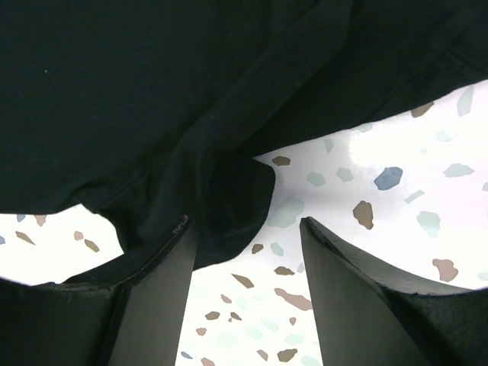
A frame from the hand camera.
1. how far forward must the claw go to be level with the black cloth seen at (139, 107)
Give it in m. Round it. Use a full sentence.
In the gripper's forward direction, the gap from the tips to the black cloth seen at (139, 107) measures 0.07 meters.
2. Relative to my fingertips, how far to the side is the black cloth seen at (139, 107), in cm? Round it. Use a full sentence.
The left-right offset of the black cloth seen at (139, 107) with respect to the end effector is 6 centimeters left.
